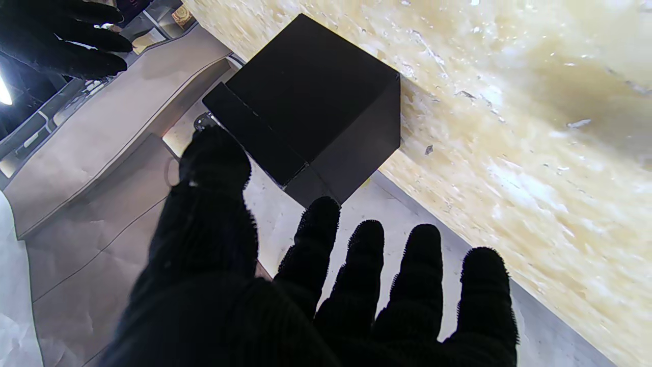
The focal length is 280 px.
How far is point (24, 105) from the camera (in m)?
3.467
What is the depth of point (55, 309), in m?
0.636
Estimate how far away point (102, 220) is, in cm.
74.4
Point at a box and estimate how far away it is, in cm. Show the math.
Position in the image: (315, 107)
Opposite edges: (257, 164), (374, 57)
Span in pixels = sqrt((374 - 257)^2 + (164 - 57)^2) = 159 px
True span ≈ 15.0 cm
Distance from the camera = focal length * true span / span in pixels = 280 * 15.0 / 159 = 26.4 cm
